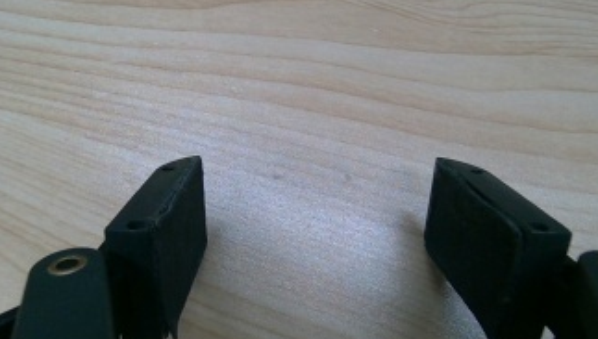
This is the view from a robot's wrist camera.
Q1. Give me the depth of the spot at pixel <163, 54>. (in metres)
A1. Approximately 0.138 metres.

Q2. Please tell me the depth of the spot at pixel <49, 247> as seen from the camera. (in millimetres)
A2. Approximately 103 millimetres.

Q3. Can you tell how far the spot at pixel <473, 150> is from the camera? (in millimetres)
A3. Approximately 122 millimetres.

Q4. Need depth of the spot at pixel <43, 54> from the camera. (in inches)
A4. Approximately 5.4 inches.

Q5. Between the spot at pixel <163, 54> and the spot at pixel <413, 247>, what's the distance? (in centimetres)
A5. Approximately 10.2 centimetres.

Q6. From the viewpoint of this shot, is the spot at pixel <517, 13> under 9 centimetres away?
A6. Nope.

